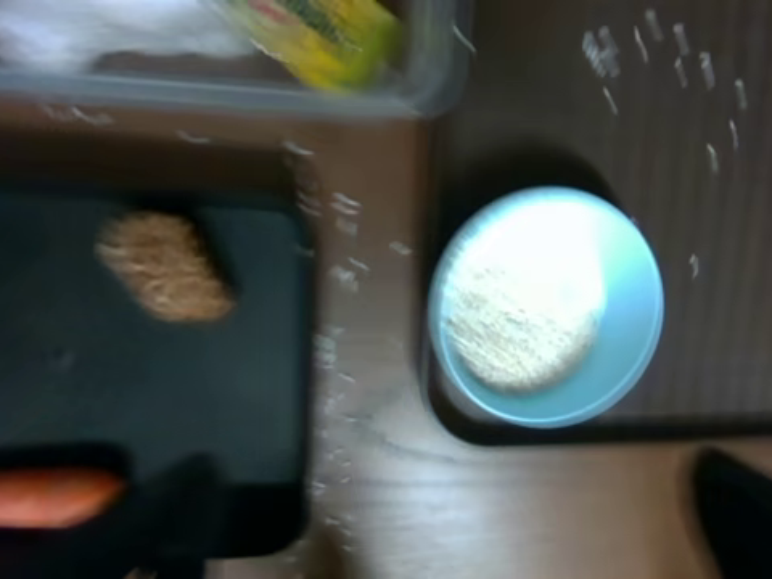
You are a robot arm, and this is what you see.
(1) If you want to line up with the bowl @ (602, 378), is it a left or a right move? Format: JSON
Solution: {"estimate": "right"}
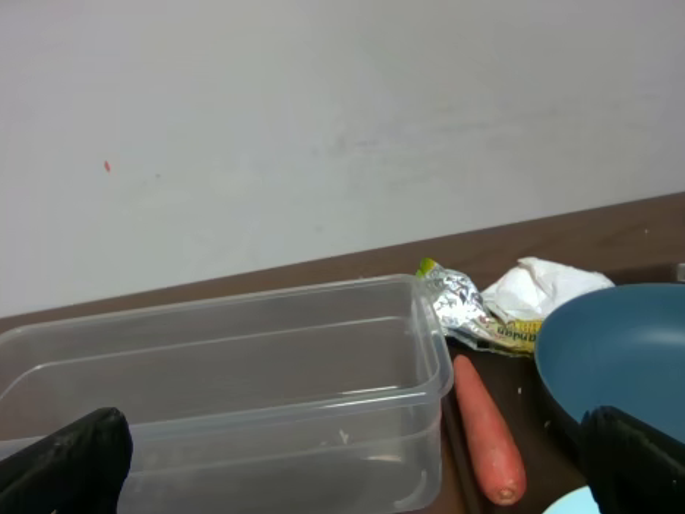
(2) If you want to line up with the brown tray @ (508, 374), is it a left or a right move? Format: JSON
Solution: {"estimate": "right"}
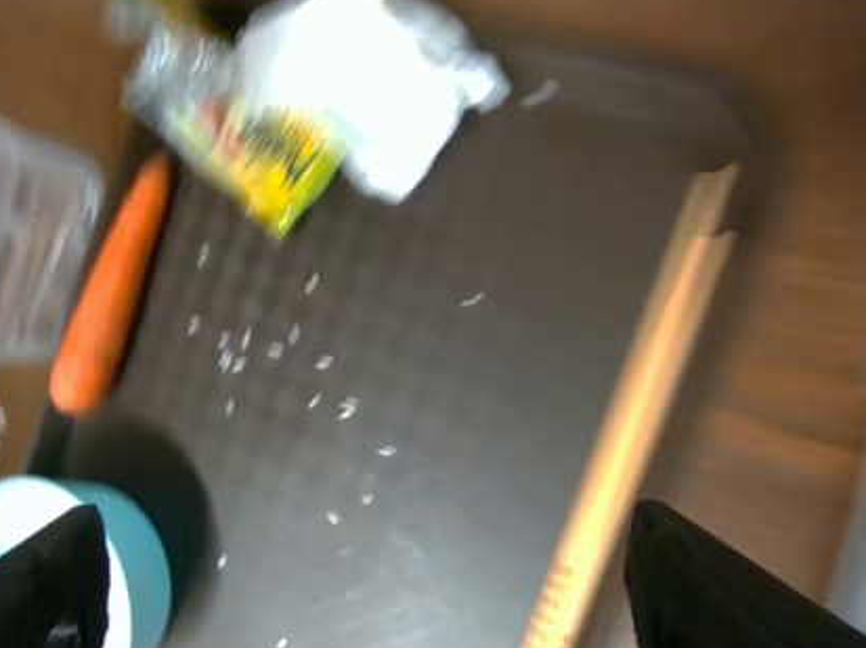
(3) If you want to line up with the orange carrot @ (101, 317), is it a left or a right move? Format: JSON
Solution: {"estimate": "left"}
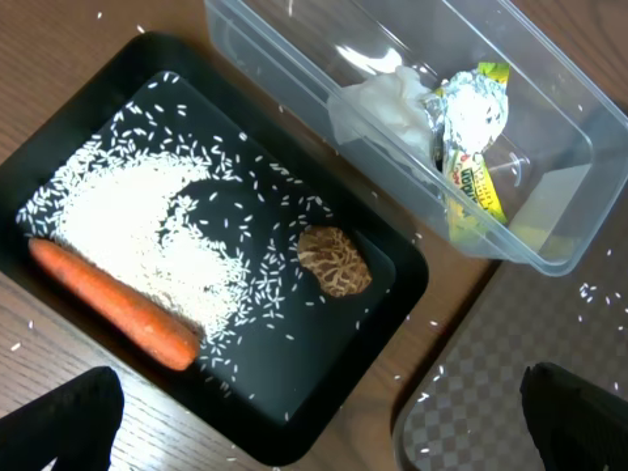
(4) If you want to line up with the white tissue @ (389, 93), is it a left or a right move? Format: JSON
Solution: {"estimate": "right"}
